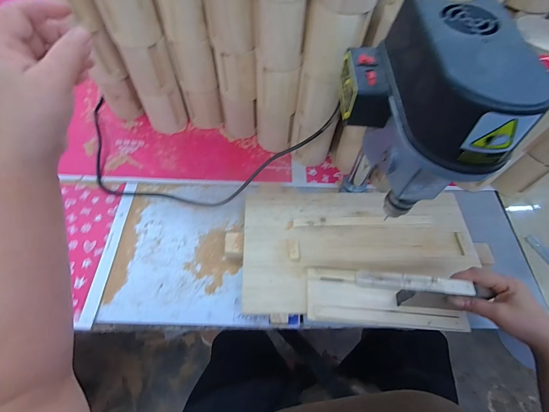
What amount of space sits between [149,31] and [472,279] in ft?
1.919

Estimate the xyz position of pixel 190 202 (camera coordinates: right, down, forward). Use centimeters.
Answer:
(-16.0, -0.7, 55.3)

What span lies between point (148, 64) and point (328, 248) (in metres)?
0.429

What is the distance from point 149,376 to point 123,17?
1.054m

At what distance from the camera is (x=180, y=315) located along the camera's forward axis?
448 mm

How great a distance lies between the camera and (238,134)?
63.6 cm

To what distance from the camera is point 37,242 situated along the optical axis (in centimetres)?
22.0

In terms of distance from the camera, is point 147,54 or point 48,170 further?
point 147,54

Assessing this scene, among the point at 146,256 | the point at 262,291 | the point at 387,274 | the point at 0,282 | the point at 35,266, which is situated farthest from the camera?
the point at 146,256

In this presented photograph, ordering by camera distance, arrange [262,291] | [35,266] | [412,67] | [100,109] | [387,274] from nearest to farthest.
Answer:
[35,266], [412,67], [387,274], [262,291], [100,109]

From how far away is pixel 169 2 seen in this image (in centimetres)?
42.3

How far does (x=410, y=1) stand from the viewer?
26.4 cm

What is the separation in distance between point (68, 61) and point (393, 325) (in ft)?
1.555

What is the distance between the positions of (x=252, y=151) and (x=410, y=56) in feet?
1.320

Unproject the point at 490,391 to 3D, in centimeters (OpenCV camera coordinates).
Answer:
(75.6, 64.8, 101.5)

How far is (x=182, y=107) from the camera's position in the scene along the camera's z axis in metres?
0.608

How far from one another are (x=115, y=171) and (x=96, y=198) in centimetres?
6.6

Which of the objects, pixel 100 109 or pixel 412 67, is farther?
pixel 100 109

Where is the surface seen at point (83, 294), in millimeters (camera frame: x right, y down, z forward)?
(-300, 139, 455)

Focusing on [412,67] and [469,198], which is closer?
[412,67]

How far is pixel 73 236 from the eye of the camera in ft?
1.645

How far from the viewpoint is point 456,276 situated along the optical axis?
0.381 metres

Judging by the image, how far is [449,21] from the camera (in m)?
0.239
